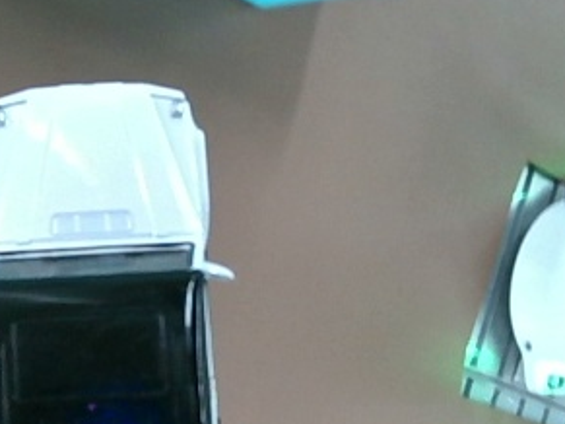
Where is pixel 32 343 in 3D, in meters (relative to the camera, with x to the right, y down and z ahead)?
(-0.045, 0.024, 0.130)

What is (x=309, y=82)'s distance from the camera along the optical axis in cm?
50.5

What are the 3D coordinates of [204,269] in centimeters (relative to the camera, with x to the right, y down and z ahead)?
(-1.5, 1.1, 14.3)

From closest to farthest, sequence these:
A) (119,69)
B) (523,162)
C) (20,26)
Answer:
(20,26) < (119,69) < (523,162)

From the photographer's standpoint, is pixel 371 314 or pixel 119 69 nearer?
pixel 119 69

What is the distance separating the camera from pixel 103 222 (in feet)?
0.495

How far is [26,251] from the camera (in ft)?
0.474

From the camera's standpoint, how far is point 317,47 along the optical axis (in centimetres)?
50.9

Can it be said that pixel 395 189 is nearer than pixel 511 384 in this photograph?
Yes

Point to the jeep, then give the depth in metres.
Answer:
(90, 397), 0.129 metres

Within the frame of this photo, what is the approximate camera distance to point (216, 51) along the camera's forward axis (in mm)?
459

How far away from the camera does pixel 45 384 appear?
12.8 centimetres

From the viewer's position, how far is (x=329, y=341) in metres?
0.524

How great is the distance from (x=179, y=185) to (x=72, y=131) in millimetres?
26

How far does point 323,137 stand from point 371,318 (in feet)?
0.442

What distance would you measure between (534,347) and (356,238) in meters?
0.207

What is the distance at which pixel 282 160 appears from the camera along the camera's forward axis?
0.493m

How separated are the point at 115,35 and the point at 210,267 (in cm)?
29.0
